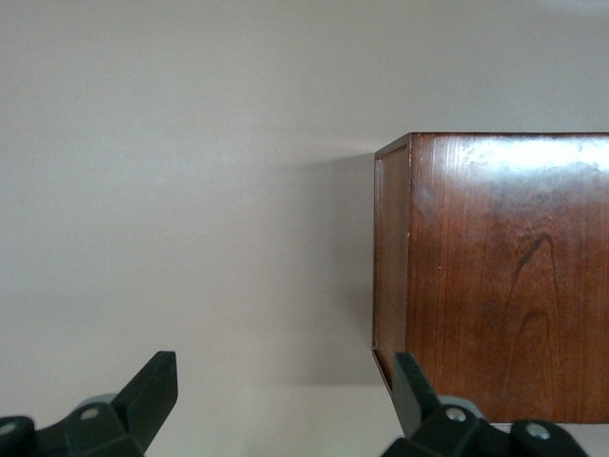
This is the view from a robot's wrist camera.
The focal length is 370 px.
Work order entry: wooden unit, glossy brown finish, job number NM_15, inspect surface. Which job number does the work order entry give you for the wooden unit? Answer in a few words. Job number NM_15
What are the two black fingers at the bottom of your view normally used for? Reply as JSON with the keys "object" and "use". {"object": "black gripper fingers", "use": "grasping and holding objects"}
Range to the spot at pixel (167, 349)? Roughly 649 mm.
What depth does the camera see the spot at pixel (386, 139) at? Roughly 613 mm.
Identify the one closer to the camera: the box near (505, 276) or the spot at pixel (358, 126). The box near (505, 276).
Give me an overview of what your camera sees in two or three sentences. A glossy, reddish-brown wooden box-like object is on the right, in front of a plain pale surface. It casts a soft shadow to its left, and light reflects off its upper part. Two black gripper fingers reach in from the bottom of the view.
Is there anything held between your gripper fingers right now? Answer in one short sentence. No, your fingers are open with nothing held between them.
